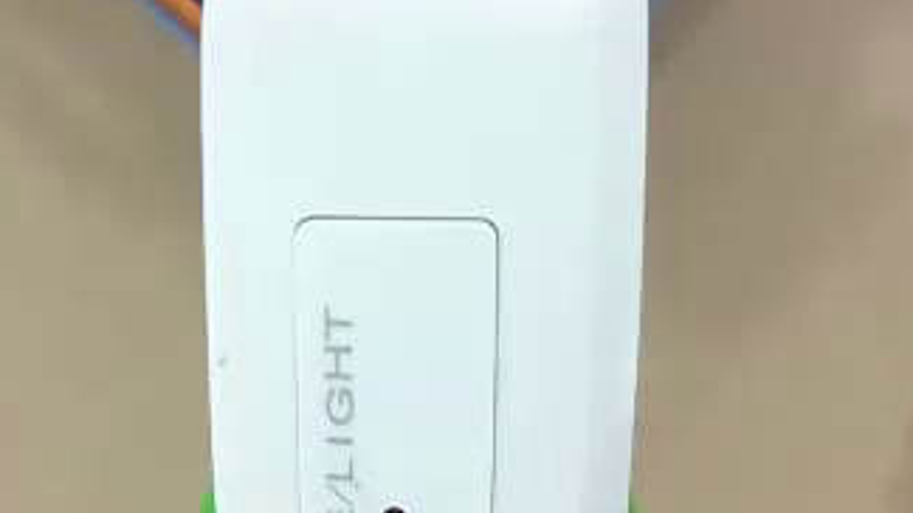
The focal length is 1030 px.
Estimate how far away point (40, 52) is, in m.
0.390
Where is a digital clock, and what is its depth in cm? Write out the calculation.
Pixel: (424, 255)
Edges: (212, 381), (635, 381)
Size in pixels = 635 − 212 = 423 px
Actual size ≈ 4.4 cm
Depth = focal length × actual size ÷ size in pixels = 1030 × 4.4 ÷ 423 = 10.7 cm
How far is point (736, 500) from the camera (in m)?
0.385
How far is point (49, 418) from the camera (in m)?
0.395
